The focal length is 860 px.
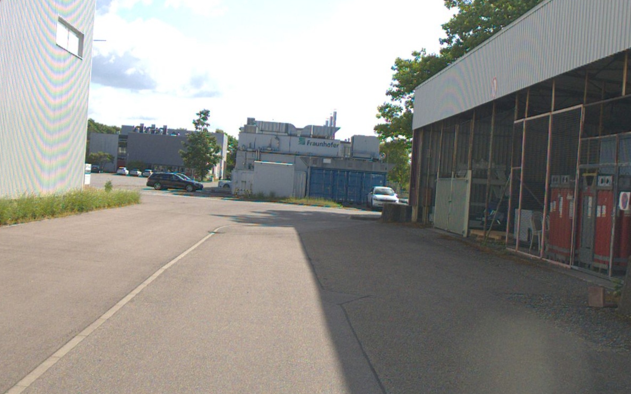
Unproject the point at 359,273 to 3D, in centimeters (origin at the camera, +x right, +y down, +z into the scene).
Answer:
(75, 126, 1487)

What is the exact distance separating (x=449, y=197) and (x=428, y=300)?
19052 mm

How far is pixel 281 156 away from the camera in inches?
2829

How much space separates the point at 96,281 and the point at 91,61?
26.9 meters

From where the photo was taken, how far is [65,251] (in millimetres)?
15194

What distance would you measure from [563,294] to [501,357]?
5.57 metres

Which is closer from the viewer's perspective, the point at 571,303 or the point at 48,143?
the point at 571,303

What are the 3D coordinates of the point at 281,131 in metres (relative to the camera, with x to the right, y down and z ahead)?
(-2.94, -5.32, 72.47)

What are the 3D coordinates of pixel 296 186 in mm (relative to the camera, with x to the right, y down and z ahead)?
(-1546, -760, 68453)

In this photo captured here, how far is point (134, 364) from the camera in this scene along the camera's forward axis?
7.09 metres

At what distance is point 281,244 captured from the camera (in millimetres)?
21241

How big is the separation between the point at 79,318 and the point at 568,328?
552 centimetres

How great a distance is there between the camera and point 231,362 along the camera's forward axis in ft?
23.7

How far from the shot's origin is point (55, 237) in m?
17.8

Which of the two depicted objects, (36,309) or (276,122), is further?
(276,122)

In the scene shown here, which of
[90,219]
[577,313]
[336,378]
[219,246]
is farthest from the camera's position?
[90,219]

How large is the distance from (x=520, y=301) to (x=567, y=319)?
1.61 meters

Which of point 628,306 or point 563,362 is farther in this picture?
point 628,306

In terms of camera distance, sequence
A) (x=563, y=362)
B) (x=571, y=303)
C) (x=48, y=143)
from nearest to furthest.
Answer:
(x=563, y=362)
(x=571, y=303)
(x=48, y=143)

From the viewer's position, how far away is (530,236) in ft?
67.8

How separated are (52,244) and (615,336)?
10836 millimetres

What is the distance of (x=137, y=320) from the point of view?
924cm

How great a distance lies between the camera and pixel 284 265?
15524 mm
